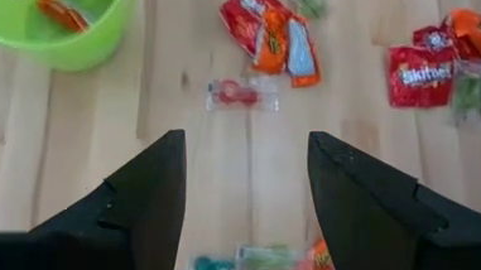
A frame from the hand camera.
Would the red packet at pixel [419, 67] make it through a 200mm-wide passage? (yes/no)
yes

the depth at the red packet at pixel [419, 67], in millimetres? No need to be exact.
457mm

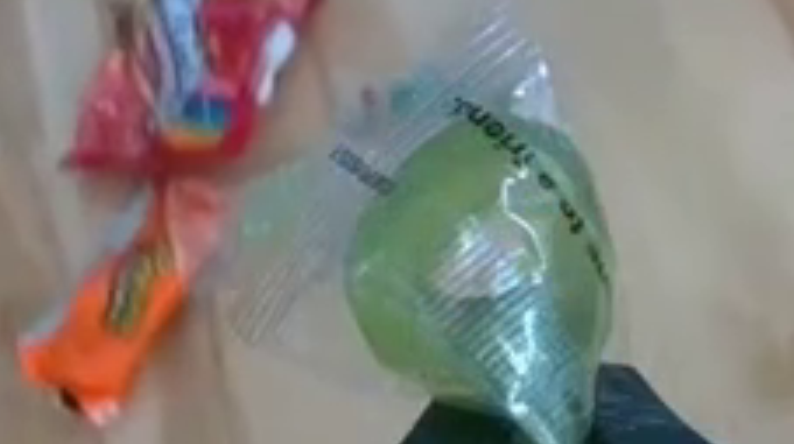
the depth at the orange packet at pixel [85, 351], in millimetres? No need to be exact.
342mm

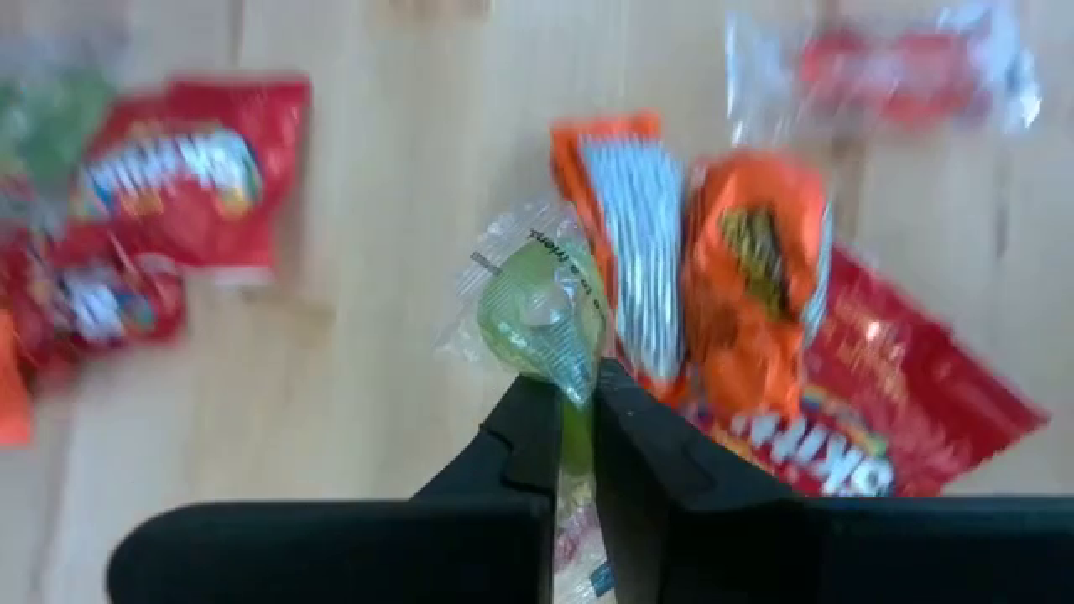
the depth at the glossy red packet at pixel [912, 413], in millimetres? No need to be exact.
136mm

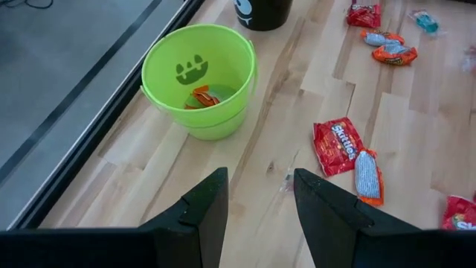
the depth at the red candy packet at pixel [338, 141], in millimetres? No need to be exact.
364mm

